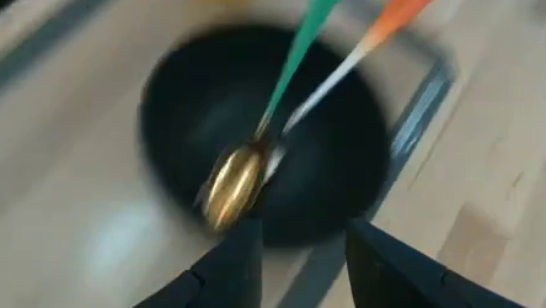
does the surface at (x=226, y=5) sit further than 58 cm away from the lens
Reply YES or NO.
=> NO
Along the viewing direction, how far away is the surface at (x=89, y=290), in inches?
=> 9.9 in
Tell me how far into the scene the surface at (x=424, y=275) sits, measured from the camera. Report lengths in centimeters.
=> 7.2 cm
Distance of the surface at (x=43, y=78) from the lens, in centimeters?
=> 29.9 cm
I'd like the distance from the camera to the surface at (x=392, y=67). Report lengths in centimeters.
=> 35.9 cm
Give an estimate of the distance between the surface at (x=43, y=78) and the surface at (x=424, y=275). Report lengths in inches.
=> 12.3 in
